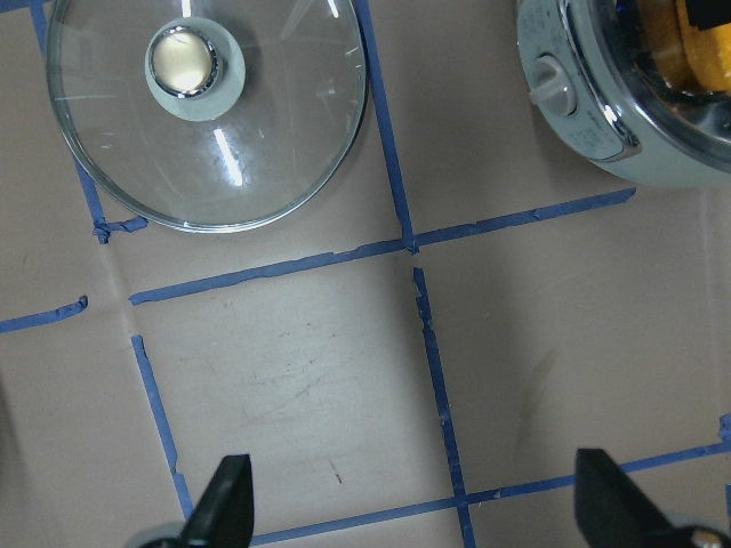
The camera depth at point [163, 54] is 34 centimeters.
Relative to the camera, point [551, 272] sits at a depth of 43 centimeters.
From where the picture was taken, point [391, 233] is about 42 centimeters away.
